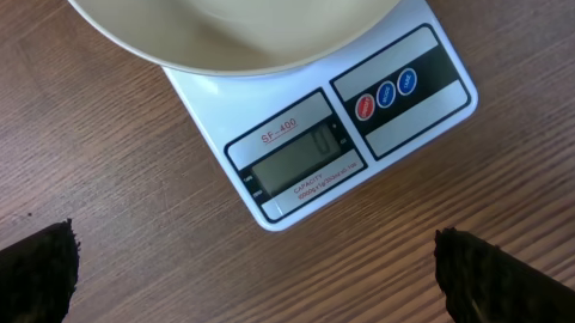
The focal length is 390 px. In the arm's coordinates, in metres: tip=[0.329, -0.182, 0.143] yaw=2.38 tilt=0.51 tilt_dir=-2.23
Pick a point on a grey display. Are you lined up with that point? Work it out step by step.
Grey display: pixel (311, 151)
Spot straight below the gripper: (276, 178)
Gap right in the image ≈ 0.020 m
Gap up in the image ≈ 0.016 m
Image right, in the arm's axes = (cos(yaw), sin(yaw)) = (cos(2.38), sin(2.38)) = (-0.724, 0.690)
Image up, in the arm's axes = (-sin(yaw), cos(yaw)) = (-0.690, -0.724)
Move = gap right * image right + gap up * image up = 0.020 * (-0.724, 0.690) + 0.016 * (-0.690, -0.724) = (-0.026, 0.002) m
Target = tip + move = (0.329, -0.182) + (-0.026, 0.002) = (0.303, -0.180) m
Distance to move = sqrt((-0.026)^2 + 0.002^2) = 0.026 m
Lined up (within 0.02 m)? 0.026 >= 0.02, so no
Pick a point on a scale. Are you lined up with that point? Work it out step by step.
Scale: pixel (306, 128)
Spot straight below the gripper: (276, 178)
Gap right in the image ≈ 0.017 m
Gap up in the image ≈ 0.030 m
Image right, in the arm's axes = (cos(yaw), sin(yaw)) = (cos(2.38), sin(2.38)) = (-0.724, 0.690)
Image up, in the arm's axes = (-sin(yaw), cos(yaw)) = (-0.690, -0.724)
Move = gap right * image right + gap up * image up = 0.017 * (-0.724, 0.690) + 0.030 * (-0.690, -0.724) = (-0.033, -0.010) m
Target = tip + move = (0.329, -0.182) + (-0.033, -0.010) = (0.296, -0.192) m
Distance to move = sqrt((-0.033)^2 + (-0.010)^2) = 0.034 m
Lined up (within 0.02 m)? 0.034 >= 0.02, so no
